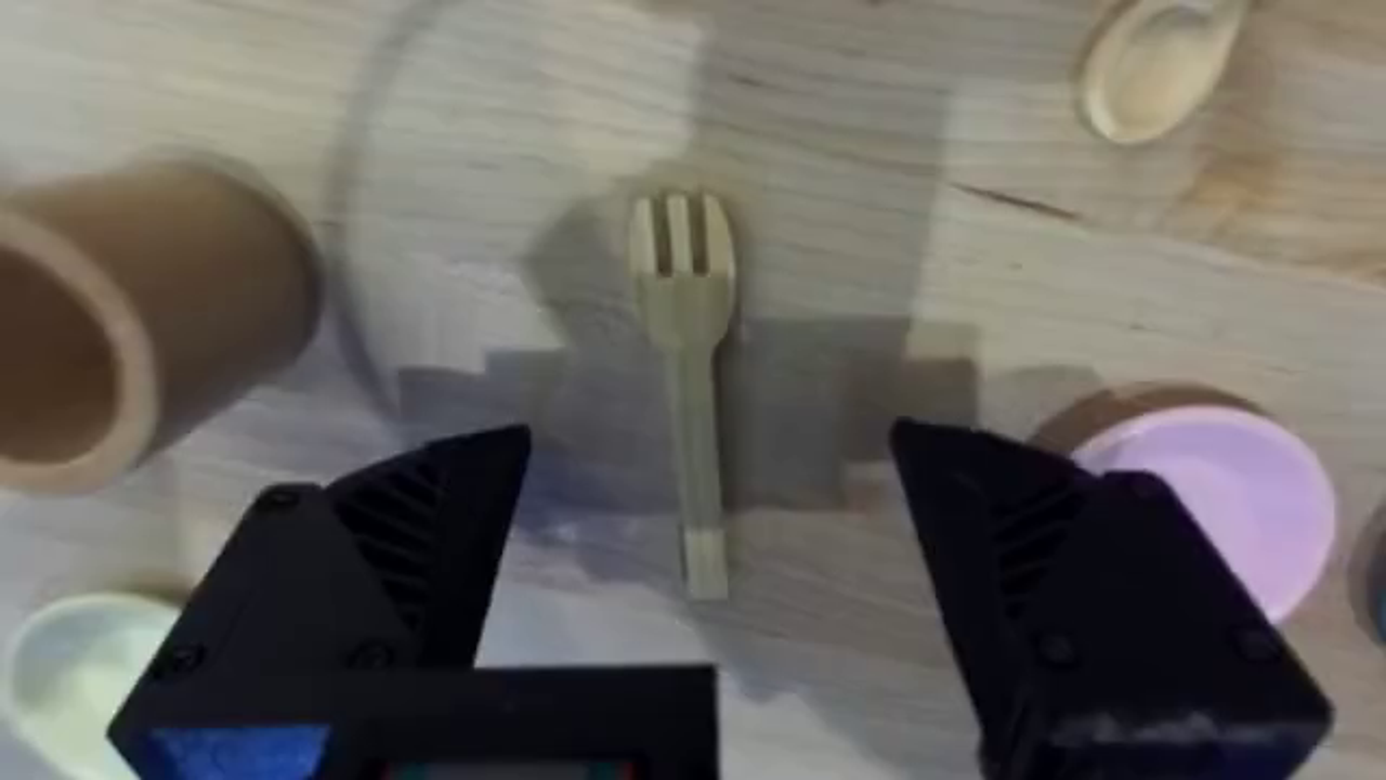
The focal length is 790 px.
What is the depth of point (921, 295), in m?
0.195
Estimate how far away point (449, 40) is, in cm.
17.9
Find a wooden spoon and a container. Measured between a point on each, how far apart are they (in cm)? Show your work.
Wooden spoon: pixel (1159, 63), depth ≈ 17.2 cm
Container: pixel (131, 326), depth ≈ 14.5 cm
Offset across the image ≈ 21.2 cm
Depth offset = 17.2 − 14.5 = 2.7 cm
Straight-line distance = √(offset across the image² + depth offset²) = √(21.2² + 2.7²) = 21.4 cm
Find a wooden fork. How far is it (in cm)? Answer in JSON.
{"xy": [689, 358], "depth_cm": 19.6}
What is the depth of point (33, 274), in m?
0.168
